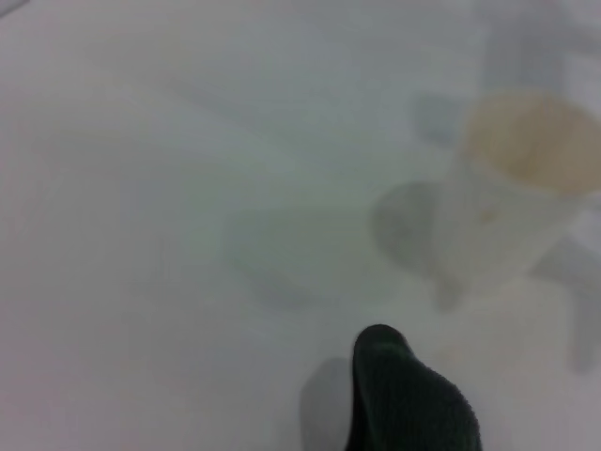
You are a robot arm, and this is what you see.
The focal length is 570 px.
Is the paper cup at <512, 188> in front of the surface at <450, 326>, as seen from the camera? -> Yes.
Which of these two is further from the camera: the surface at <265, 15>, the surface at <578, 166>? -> The surface at <265, 15>.
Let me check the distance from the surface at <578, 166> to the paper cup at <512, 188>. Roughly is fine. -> Approx. 5 cm.
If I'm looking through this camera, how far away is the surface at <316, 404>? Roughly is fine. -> Approx. 25 cm.
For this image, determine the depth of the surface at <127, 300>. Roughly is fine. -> Approx. 27 cm.
